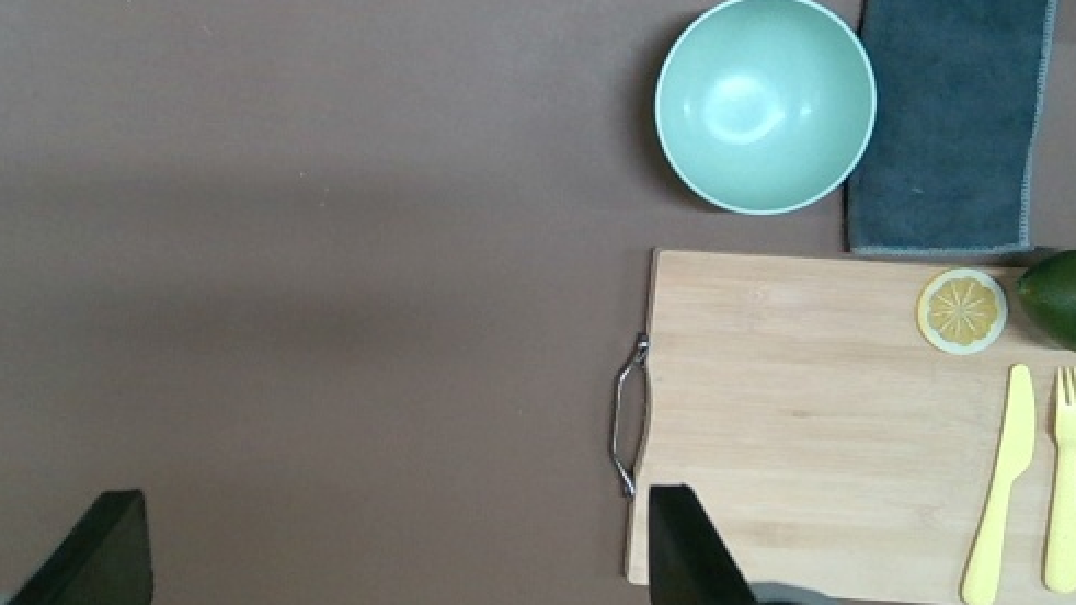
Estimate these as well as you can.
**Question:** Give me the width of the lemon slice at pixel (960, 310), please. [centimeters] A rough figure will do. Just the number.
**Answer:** 6

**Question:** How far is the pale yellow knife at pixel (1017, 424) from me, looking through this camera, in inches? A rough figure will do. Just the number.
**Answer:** 22

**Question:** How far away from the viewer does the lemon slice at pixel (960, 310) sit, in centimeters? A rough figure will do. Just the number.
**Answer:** 56

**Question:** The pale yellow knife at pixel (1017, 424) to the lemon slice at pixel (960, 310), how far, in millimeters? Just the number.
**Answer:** 91

